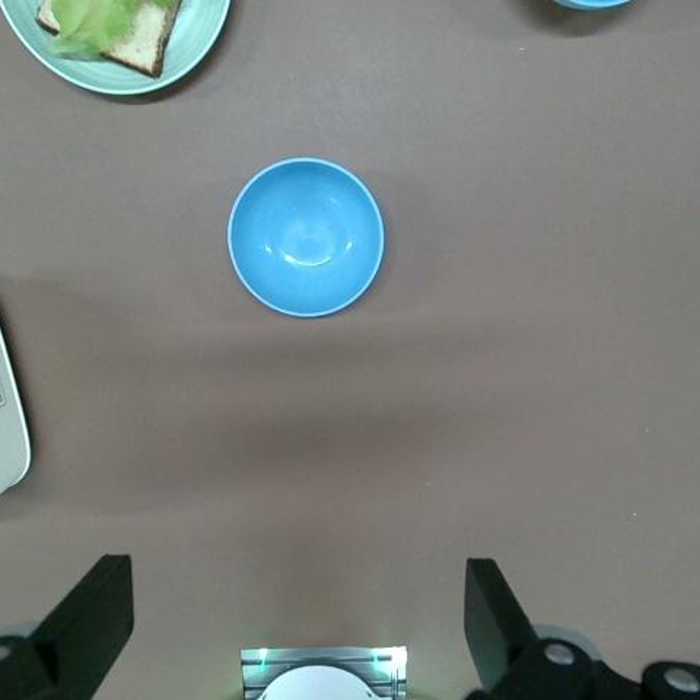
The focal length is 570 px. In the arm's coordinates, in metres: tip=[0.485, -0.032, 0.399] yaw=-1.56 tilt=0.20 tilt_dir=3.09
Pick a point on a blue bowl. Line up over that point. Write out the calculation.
Blue bowl: at (305, 222)
Going straight down, the gripper lands at: (330, 310)
Error right in the image ≈ -0.022 m
Error up in the image ≈ 0.076 m
Image right, in the arm's axes = (cos(yaw), sin(yaw)) = (cos(-1.56), sin(-1.56)) = (0.011, -1.000)
Image up, in the arm's axes = (-sin(yaw), cos(yaw)) = (1.000, 0.011)
Move = error right × image right + error up × image up = -0.022 × (0.011, -1.000) + 0.076 × (1.000, 0.011) = (0.076, 0.023) m
Goal = tip + move = (0.485, -0.032) + (0.076, 0.023) = (0.561, -0.009) m
Length of the move = √(0.076² + 0.023²) = 0.079 m
Already lined up (within 0.02 m)? 0.079 ≥ 0.02, so no
